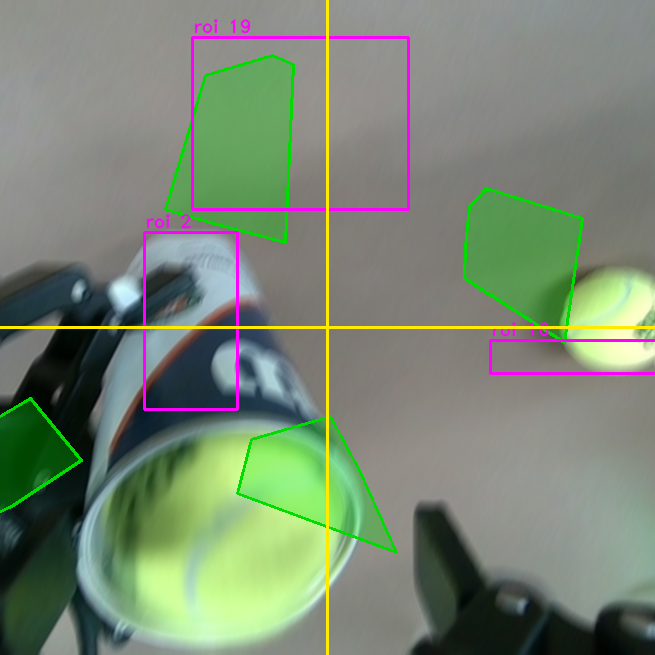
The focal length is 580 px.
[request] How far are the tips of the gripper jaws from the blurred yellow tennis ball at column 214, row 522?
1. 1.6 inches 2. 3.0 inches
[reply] 1. 1.6 inches
